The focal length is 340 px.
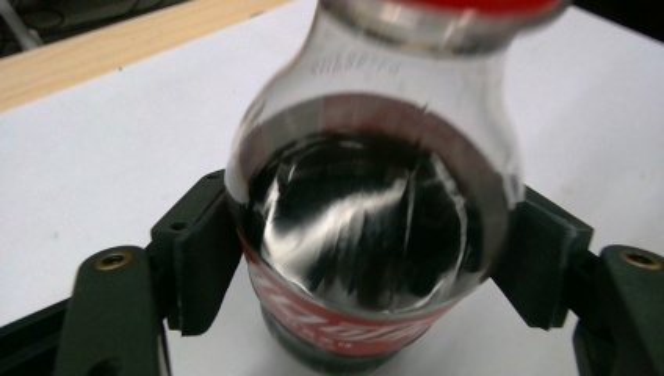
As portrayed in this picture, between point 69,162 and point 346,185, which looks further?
point 69,162

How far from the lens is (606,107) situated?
0.806 feet

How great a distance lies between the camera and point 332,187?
0.067 meters

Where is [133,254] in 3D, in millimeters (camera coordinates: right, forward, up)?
(-39, 68, -13)

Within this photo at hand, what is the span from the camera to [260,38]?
26.1 cm

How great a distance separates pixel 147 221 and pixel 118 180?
3.3 cm

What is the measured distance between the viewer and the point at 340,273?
6.5 centimetres

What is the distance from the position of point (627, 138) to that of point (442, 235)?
245 mm

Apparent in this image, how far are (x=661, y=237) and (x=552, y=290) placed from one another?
0.172 m

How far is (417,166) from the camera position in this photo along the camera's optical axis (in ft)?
0.220

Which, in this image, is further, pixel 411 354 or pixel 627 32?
pixel 627 32

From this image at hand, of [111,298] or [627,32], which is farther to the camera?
[627,32]

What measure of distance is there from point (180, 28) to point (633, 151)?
335 mm

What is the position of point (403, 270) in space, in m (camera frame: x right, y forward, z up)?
(0.014, 0.065, -0.016)

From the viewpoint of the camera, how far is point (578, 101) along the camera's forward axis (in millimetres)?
247

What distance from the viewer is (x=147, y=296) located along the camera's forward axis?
0.057 m

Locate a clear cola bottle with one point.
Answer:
(368, 235)

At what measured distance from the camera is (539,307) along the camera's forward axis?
0.257 ft
